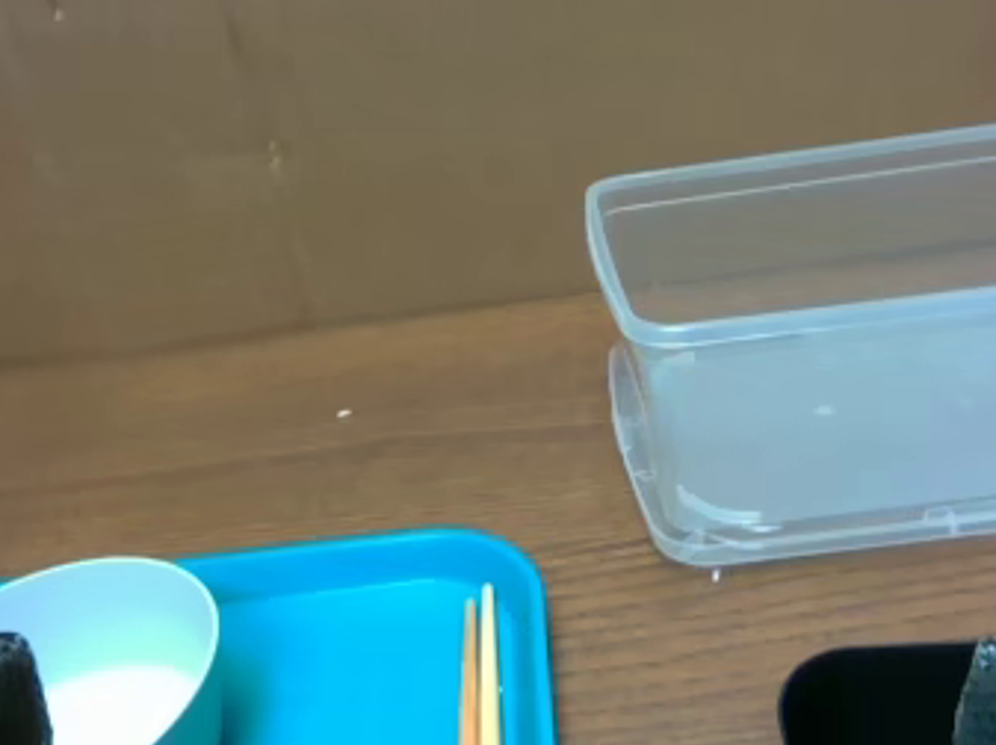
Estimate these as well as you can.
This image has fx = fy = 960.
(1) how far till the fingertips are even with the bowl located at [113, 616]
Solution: 20.8 centimeters
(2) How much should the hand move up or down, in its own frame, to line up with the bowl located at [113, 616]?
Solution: 17.2 centimeters down
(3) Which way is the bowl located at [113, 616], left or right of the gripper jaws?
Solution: Left
